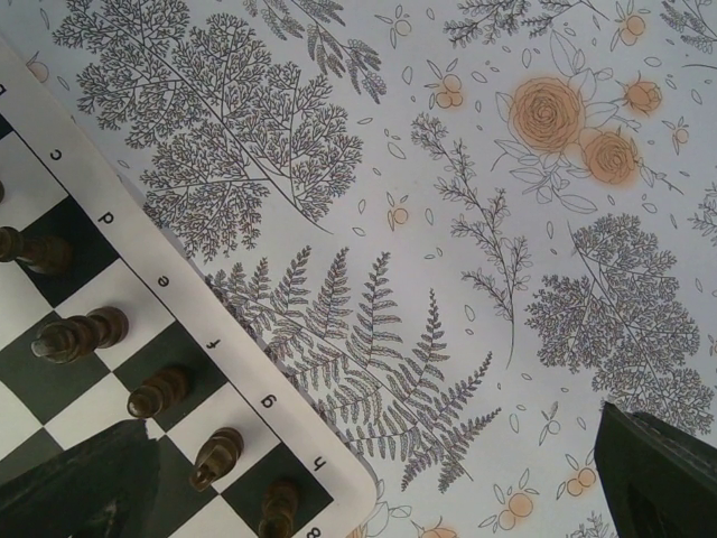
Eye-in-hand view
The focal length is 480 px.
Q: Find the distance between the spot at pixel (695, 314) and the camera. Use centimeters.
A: 24.5 centimetres
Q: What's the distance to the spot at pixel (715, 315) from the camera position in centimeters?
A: 24.6 centimetres
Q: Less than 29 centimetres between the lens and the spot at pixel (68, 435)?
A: Yes
